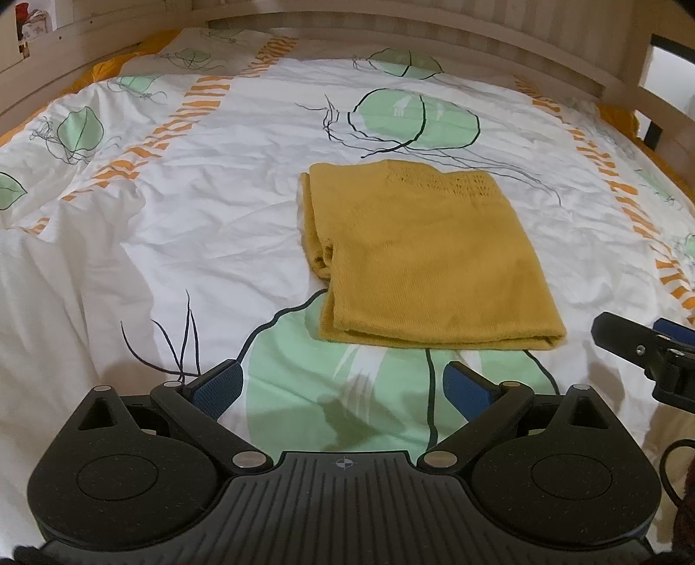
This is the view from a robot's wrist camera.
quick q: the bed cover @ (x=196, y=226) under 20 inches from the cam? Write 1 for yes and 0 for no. 1
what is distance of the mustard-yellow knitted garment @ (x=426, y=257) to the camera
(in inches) 9.5 inches.
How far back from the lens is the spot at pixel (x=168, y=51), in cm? 64.5 centimetres.
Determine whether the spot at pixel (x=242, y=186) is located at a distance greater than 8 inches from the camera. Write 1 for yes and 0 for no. 1
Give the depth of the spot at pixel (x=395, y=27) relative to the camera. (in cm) 87.8 centimetres.
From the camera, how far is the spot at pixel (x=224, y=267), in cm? 24.9 centimetres.
